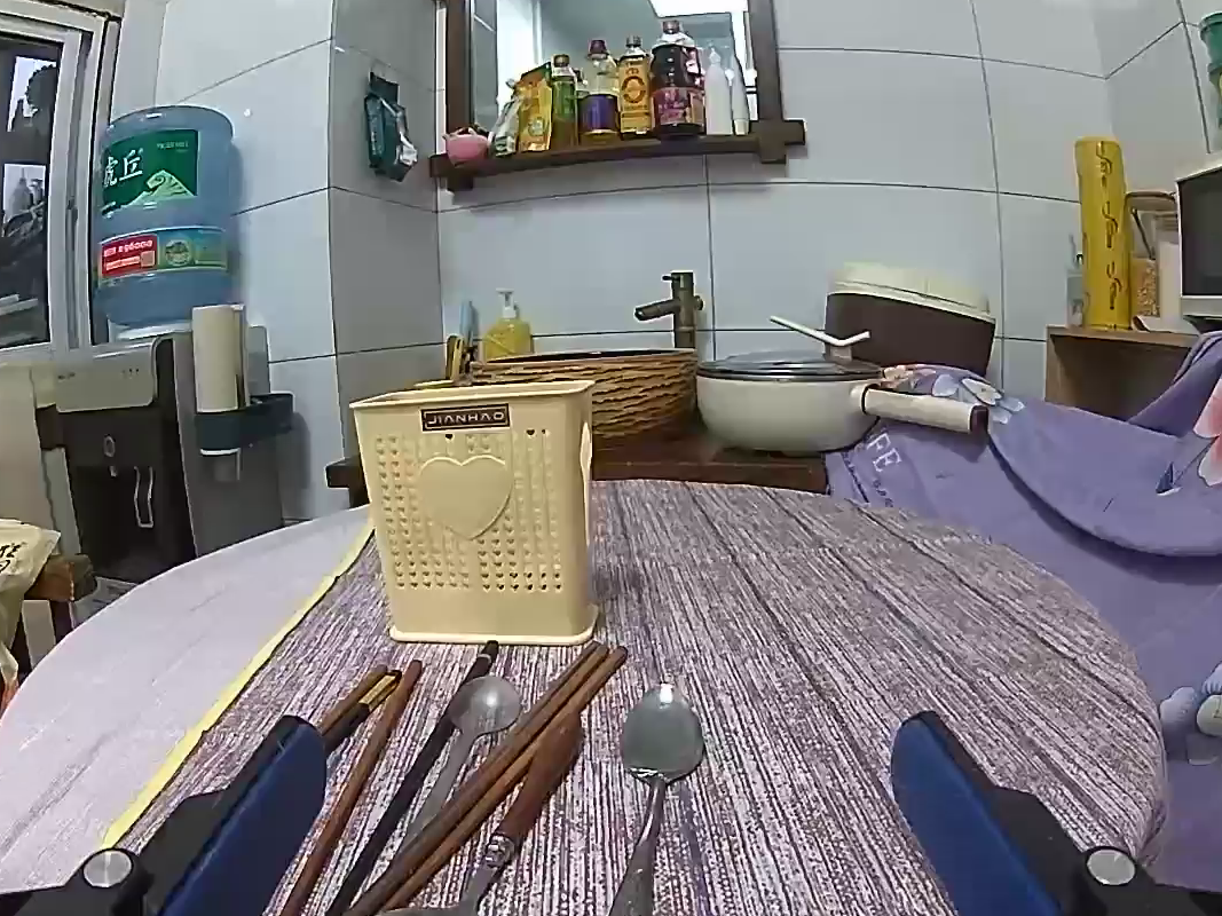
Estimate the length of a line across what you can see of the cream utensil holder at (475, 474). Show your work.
Actual size ≈ 13.3 cm
Edges: (373, 521), (586, 511)
Apparent size = sqrt((586 - 373)^2 + (521 - 511)^2) = 213 px
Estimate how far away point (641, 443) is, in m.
1.089
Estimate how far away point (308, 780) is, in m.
0.097
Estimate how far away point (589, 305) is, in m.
1.408
